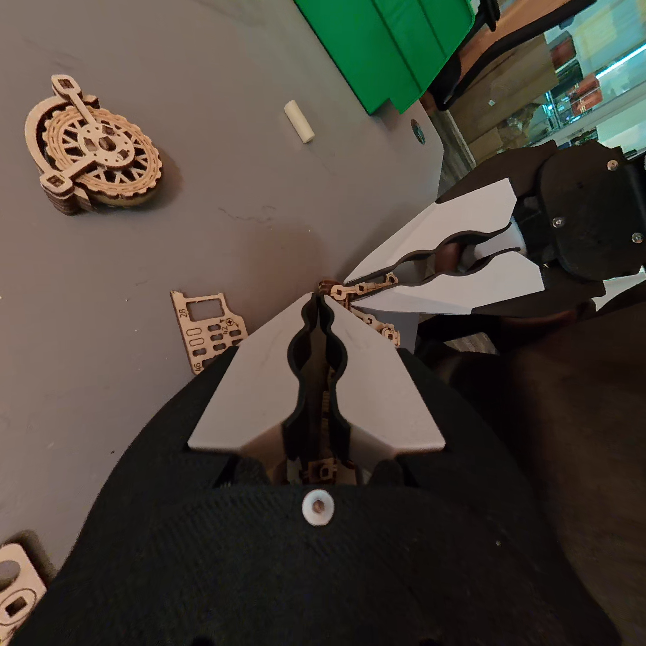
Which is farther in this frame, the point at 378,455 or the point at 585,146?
the point at 585,146

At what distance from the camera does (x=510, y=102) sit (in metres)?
3.162

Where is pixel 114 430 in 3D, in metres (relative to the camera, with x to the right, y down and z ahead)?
(-0.073, 0.037, 0.095)

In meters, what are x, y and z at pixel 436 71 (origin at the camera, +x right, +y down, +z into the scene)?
(0.096, -0.214, 0.230)

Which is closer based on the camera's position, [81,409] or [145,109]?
[81,409]

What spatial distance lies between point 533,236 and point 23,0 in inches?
9.86

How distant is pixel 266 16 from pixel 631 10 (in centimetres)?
570.5

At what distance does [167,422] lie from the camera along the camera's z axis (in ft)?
0.230

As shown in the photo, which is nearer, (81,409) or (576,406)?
(81,409)

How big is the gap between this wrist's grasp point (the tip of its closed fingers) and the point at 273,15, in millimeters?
234

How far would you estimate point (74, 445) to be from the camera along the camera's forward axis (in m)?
0.087

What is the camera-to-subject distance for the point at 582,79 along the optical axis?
3.435m

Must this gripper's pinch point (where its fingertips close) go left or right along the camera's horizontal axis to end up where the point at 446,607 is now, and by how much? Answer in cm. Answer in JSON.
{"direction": "right", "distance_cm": 1.8}

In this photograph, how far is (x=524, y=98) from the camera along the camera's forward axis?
3109mm

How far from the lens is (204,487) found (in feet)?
0.185

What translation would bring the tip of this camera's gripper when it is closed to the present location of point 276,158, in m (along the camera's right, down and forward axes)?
(-0.031, -0.093, 0.025)

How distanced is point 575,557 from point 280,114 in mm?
313

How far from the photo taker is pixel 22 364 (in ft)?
0.275

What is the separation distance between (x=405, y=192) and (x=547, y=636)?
32.4 cm

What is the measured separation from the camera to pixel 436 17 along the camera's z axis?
0.207 m

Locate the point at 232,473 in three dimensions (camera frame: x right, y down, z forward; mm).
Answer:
(-20, 34, 61)

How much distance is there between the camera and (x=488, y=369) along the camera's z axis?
24.9 cm

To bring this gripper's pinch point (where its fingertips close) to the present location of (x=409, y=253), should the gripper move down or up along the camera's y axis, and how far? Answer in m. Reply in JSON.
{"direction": "up", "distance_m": 0.023}

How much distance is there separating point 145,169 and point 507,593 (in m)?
0.156

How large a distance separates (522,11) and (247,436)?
2.773 meters

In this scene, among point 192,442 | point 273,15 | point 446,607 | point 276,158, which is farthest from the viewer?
point 273,15

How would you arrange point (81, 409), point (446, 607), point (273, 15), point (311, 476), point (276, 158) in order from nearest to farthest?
point (446, 607)
point (81, 409)
point (311, 476)
point (276, 158)
point (273, 15)
